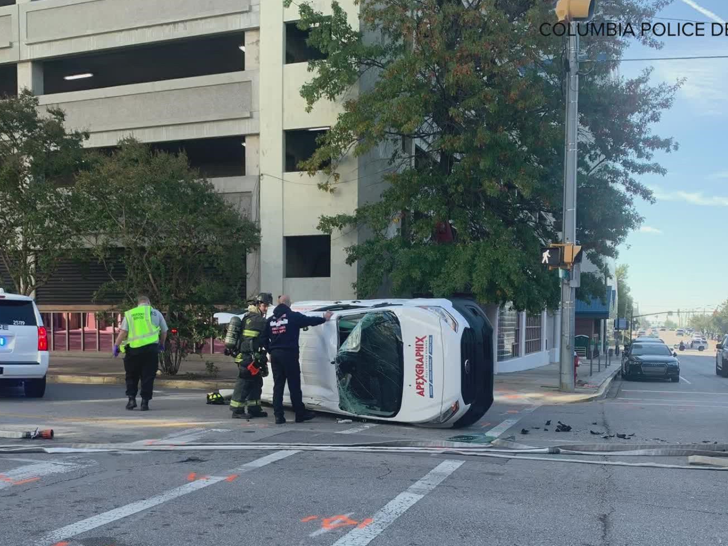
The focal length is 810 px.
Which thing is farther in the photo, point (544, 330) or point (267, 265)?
point (544, 330)

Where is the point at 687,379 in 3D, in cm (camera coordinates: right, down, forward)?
(1101, 365, 2809)

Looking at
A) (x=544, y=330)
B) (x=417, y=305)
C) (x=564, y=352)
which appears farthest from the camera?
(x=544, y=330)

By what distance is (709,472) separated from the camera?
8.04 metres

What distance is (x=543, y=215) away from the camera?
21511mm

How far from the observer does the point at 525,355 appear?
32099mm

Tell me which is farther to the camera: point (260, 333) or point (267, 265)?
point (267, 265)

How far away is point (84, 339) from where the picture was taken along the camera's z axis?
2628cm

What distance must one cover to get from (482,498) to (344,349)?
15.5 feet

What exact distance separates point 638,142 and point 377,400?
12314mm

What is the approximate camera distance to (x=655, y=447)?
9.26 m

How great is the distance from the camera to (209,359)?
76.4 feet

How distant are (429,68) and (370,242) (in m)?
4.33

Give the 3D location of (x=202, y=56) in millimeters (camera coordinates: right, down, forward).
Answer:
(-5315, -7140, 26560)

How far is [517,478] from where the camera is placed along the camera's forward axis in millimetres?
7485

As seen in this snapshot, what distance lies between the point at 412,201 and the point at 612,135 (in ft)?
17.1

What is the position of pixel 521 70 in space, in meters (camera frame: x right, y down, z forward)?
(3.65, -4.70, 18.99)

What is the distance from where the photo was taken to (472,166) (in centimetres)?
1834

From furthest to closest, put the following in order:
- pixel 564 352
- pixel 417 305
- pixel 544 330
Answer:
pixel 544 330, pixel 564 352, pixel 417 305

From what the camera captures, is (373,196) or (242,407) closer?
(242,407)

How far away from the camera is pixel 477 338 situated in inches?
417

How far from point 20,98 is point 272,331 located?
1255 centimetres

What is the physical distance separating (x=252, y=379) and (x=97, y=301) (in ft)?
48.9
